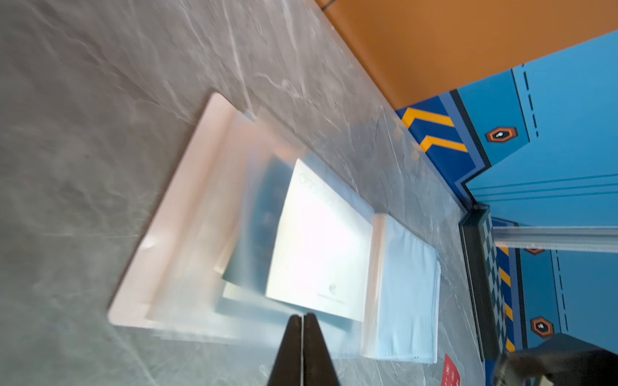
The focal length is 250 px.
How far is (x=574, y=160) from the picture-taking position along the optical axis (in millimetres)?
446

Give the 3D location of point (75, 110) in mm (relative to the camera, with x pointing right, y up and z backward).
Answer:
(-121, 40, -124)

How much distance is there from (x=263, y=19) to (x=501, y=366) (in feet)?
0.909

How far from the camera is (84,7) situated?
0.130 meters

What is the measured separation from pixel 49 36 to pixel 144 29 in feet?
0.155

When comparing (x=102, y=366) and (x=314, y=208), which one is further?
(x=314, y=208)

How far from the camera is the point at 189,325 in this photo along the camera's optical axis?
0.154m

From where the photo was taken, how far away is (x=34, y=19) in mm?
116

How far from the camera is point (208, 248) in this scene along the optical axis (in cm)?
16.5

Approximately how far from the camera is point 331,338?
0.708ft

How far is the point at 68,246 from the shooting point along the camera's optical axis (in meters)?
0.119

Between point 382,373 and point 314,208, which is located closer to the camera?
point 314,208

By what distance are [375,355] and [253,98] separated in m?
0.259

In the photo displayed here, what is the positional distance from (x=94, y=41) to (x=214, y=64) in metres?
0.069

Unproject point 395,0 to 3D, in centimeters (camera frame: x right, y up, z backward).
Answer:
(10.1, 21.2, -28.5)

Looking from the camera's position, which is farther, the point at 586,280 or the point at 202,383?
the point at 586,280

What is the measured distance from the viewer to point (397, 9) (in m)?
0.294

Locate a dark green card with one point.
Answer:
(262, 230)
